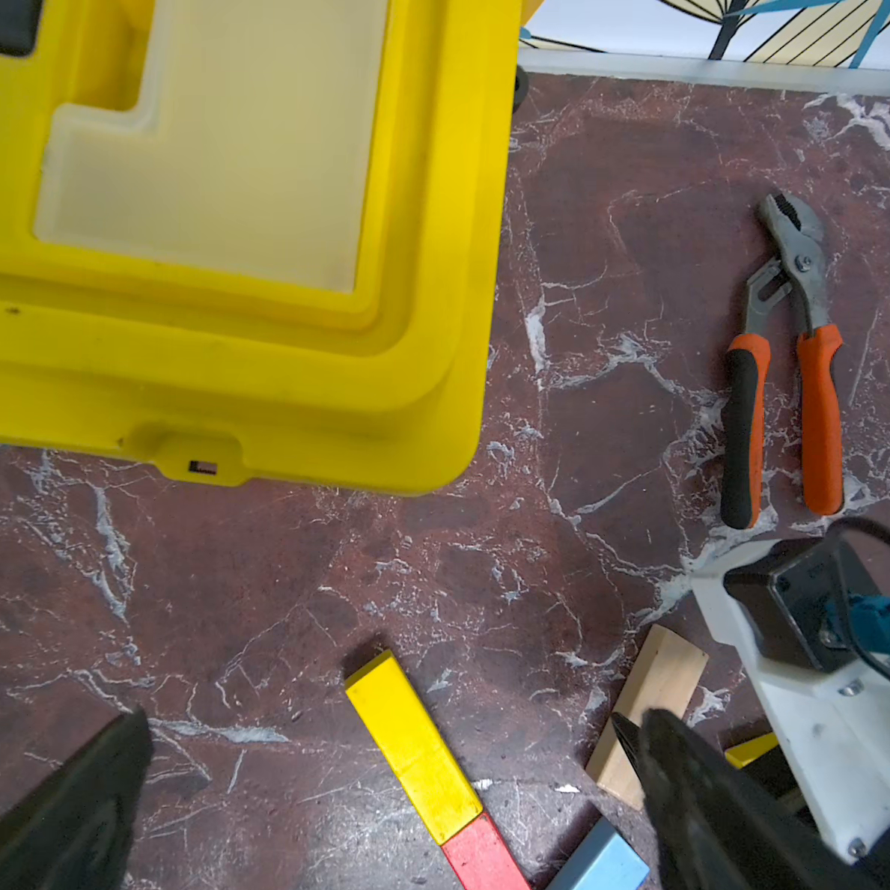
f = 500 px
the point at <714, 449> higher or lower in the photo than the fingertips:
Higher.
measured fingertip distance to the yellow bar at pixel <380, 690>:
7 in.
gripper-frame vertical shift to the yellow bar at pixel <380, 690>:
Down: 5 in.
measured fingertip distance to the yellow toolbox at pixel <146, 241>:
4 in.
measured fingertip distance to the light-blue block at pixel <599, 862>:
10 in.
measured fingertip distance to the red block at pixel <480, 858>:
9 in.
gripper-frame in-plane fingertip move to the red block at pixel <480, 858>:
Right: 2 in, down: 8 in.
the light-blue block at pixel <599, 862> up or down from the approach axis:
Down.
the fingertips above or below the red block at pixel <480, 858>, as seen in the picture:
Above.
